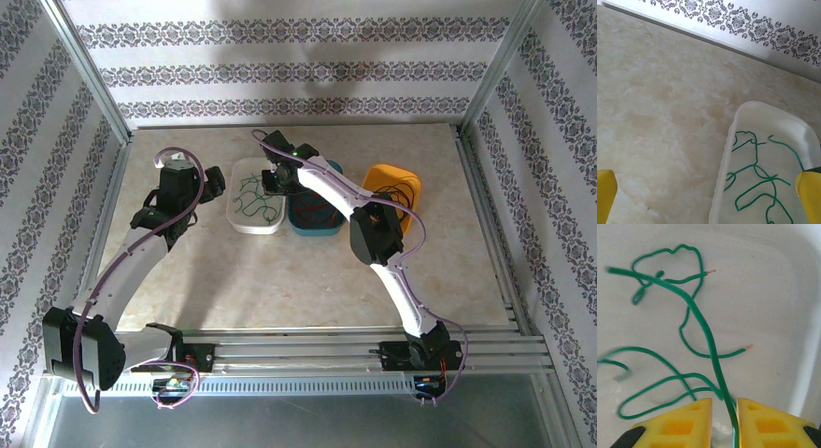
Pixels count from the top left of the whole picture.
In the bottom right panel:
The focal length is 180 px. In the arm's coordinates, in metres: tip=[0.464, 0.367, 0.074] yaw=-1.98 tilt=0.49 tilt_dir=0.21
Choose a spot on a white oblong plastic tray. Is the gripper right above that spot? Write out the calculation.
White oblong plastic tray: pixel (817, 294)
Going straight down, the gripper lands at: (744, 379)
Offset right in the picture: about 0.049 m
Offset up in the picture: about 0.062 m
Picture right, in the arm's axes = (cos(yaw), sin(yaw)) = (cos(-1.98), sin(-1.98)) = (-0.398, -0.917)
Picture up, in the arm's axes = (-sin(yaw), cos(yaw)) = (0.917, -0.398)
Move = offset right * picture right + offset up * picture up = 0.049 * (-0.398, -0.917) + 0.062 * (0.917, -0.398) = (0.037, -0.070) m
Target = tip + move = (0.464, 0.367) + (0.037, -0.070) = (0.501, 0.297) m
Distance to move = sqrt(0.037^2 + (-0.070)^2) = 0.079 m
Lined up (within 0.02 m)? 0.079 >= 0.02, so no
